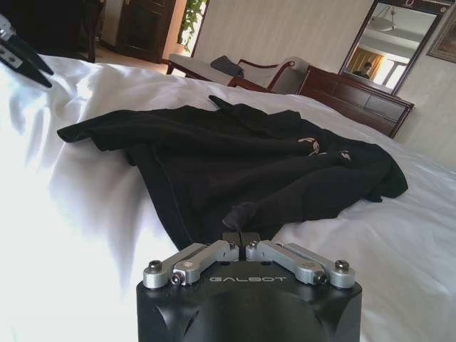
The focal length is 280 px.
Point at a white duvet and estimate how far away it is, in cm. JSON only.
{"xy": [83, 231], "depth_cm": 24.1}
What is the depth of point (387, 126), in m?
2.850
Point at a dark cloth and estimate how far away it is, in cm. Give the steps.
Pixel: (222, 63)
Opposite edges: (214, 59), (243, 72)
Size in the image = sqrt((243 - 214)^2 + (72 - 59)^2) = 32 px
Physical size: about 46.2 cm
Depth = focal length * physical size / size in the image = 280 * 46.2 / 32 = 404.2 cm
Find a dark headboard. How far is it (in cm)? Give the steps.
Pixel: (377, 110)
Opposite edges: (306, 77), (403, 121)
Size in the image = sqrt((403 - 306)^2 + (121 - 77)^2) = 107 px
Physical size: about 112.4 cm
Depth = focal length * physical size / size in the image = 280 * 112.4 / 107 = 294.1 cm
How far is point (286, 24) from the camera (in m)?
3.735
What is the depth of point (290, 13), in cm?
368.1
